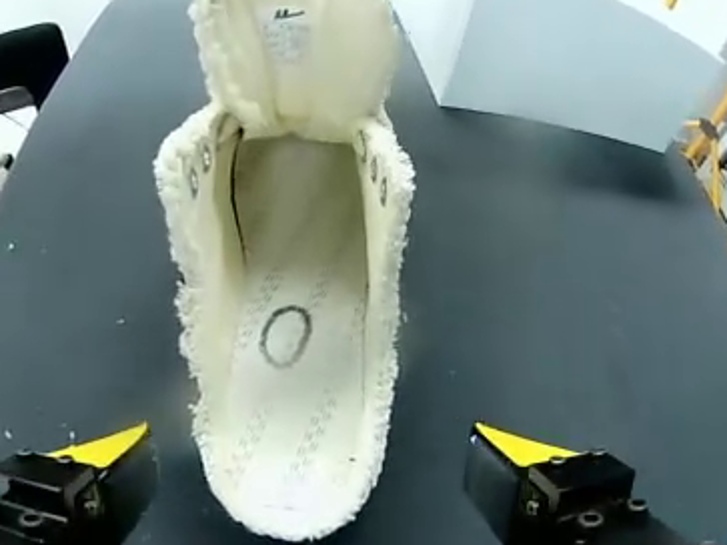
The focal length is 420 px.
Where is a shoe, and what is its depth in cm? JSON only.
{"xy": [283, 273], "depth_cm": 21.4}
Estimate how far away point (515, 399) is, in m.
0.199
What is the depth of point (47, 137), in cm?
27.7
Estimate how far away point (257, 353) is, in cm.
19.0
